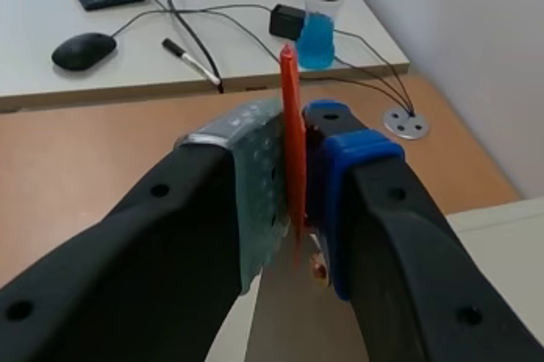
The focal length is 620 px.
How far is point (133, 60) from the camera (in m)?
0.95
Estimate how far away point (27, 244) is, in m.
0.68
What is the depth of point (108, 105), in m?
0.87
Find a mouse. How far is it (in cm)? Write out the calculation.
Pixel: (82, 50)
Opposite edges: (56, 65), (111, 38)
Span in pixels = √((111 - 56)² + (65 - 38)²) = 61 px
Actual span ≈ 9.2 cm
Distance from the camera = focal length · actual span / span in pixels = 620 · 9.2 / 61 = 93.5 cm
